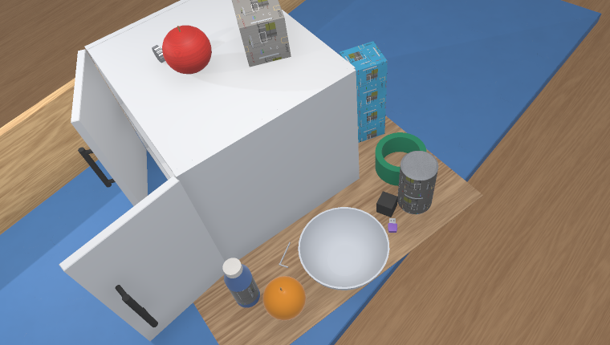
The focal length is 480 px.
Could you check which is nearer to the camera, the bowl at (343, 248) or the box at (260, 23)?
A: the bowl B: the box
B
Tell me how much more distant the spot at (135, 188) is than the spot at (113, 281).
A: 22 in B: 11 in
B
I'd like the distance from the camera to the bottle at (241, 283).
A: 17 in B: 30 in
B
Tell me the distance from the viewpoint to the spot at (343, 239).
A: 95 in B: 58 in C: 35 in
C
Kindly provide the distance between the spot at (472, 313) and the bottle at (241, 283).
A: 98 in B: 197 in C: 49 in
C
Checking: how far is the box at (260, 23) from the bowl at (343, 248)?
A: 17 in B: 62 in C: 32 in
A
